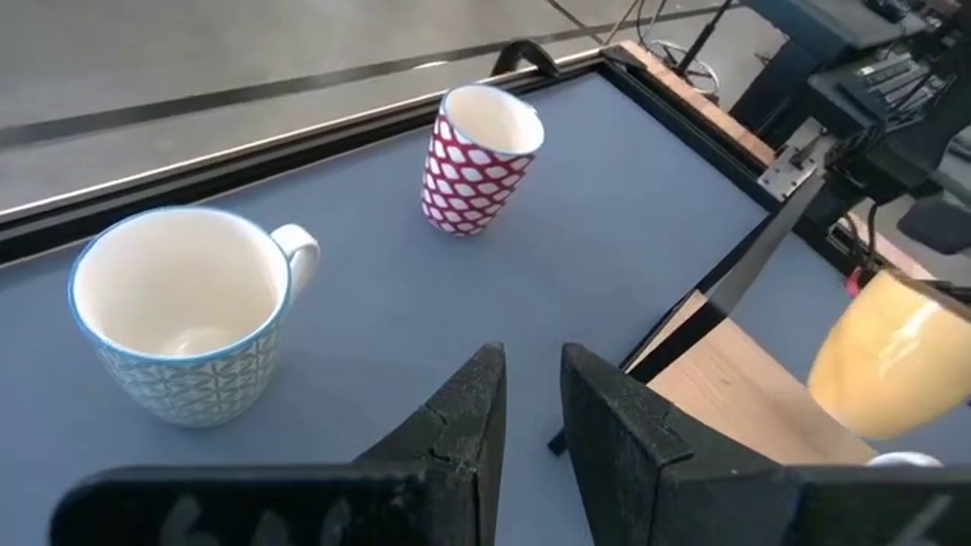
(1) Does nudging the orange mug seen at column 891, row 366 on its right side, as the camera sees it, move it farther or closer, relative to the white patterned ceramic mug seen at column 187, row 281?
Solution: closer
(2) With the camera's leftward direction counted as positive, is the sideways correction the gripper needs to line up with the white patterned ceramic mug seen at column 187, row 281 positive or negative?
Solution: positive
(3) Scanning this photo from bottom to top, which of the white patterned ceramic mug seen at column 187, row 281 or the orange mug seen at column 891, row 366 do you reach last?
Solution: the white patterned ceramic mug
